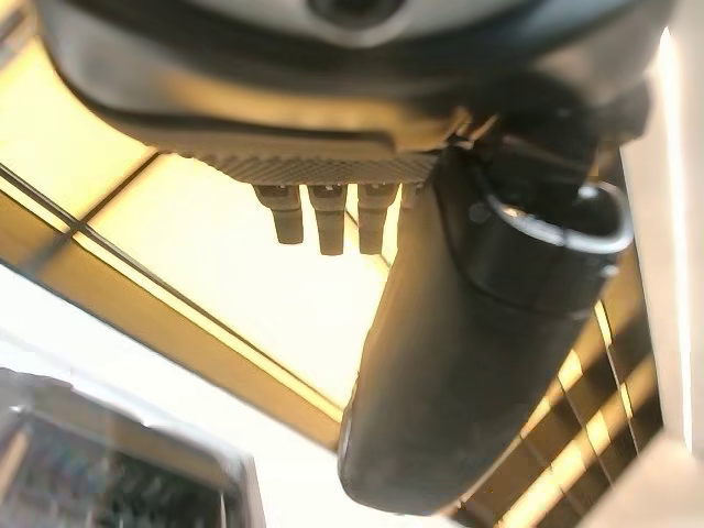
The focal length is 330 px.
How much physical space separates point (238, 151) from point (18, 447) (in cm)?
34.1

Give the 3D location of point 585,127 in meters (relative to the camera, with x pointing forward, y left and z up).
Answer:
(0.054, -0.035, 0.024)

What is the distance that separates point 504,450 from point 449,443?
16 millimetres

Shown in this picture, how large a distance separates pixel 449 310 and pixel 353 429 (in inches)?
1.79

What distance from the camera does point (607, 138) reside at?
0.057 metres

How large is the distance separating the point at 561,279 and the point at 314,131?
0.048 m

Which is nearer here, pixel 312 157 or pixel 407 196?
pixel 312 157

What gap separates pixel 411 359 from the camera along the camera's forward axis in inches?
2.72

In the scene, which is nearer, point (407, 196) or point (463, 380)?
point (463, 380)

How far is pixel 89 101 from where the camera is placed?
0.166ft

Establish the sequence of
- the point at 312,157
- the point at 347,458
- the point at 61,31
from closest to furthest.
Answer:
the point at 61,31, the point at 312,157, the point at 347,458

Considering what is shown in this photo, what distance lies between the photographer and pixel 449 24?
0.157ft

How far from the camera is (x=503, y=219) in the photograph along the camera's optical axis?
0.170 ft

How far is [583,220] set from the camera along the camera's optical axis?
0.060m

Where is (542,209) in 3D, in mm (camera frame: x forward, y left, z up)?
(57, -30, 12)

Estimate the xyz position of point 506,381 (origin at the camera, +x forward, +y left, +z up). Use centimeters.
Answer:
(6.5, -2.7, -2.0)

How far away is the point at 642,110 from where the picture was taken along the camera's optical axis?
2.22 inches

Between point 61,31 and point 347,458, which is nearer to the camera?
point 61,31

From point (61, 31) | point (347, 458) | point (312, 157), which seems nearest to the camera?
point (61, 31)

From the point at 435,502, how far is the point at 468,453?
0.020m

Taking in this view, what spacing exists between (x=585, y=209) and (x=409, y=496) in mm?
79

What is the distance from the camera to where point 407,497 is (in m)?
0.087

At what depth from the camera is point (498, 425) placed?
7.3 cm
